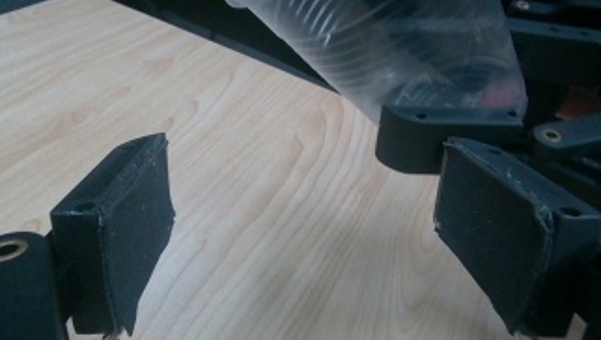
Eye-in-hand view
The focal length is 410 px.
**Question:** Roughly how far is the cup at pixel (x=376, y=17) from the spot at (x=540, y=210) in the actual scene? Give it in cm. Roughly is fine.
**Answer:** 6 cm.

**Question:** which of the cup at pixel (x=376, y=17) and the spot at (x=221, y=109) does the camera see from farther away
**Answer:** The spot at (x=221, y=109).

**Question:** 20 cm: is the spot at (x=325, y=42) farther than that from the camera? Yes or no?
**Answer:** No.

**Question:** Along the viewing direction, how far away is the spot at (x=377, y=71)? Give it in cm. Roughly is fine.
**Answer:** 11 cm.

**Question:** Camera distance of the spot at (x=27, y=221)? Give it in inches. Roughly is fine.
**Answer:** 9 in.

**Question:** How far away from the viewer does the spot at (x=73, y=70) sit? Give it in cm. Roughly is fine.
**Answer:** 36 cm.

